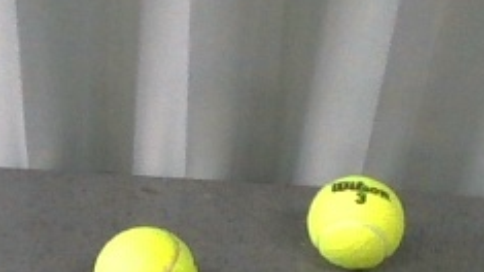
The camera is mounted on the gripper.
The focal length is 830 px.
- Grasp planning: width of the lettered ball at [355, 217]? No need to be exact.
- 7 cm
- i need the depth for the lettered ball at [355, 217]
No need to be exact.
- 58 cm
